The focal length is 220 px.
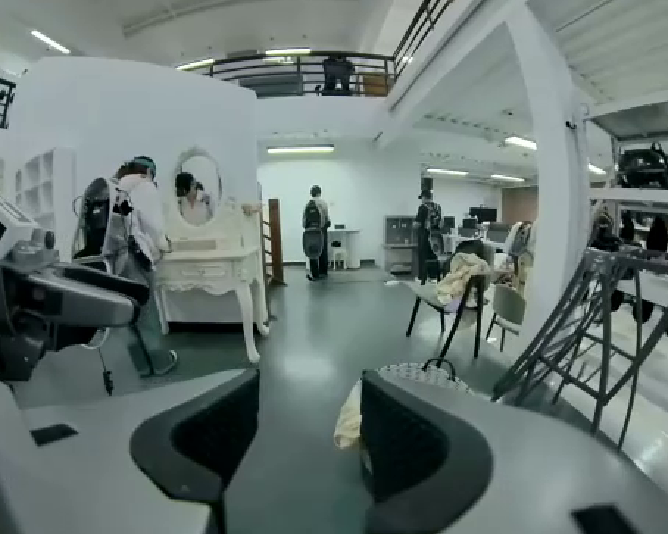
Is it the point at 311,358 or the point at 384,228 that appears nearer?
the point at 311,358

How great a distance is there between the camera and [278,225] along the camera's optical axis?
320.4 centimetres

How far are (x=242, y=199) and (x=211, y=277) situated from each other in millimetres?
703

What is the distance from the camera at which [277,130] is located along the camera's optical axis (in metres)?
3.264

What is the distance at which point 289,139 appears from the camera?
394.8cm

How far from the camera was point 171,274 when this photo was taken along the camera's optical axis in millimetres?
1254

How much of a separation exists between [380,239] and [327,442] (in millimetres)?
4159

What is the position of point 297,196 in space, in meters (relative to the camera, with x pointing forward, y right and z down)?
(4.304, -0.711, -1.423)

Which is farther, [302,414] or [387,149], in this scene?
[387,149]

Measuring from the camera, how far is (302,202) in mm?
4337

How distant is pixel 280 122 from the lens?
3118mm

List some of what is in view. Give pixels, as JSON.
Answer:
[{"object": "basket", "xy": [415, 377]}]

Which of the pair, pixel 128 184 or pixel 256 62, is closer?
pixel 128 184

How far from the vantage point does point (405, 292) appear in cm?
300.0

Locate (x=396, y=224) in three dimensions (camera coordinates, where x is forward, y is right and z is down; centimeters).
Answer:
(460.6, 132.3, -89.2)

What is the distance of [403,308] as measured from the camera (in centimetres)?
246.0

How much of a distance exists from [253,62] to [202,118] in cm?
247.1

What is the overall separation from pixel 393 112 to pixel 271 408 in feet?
12.616
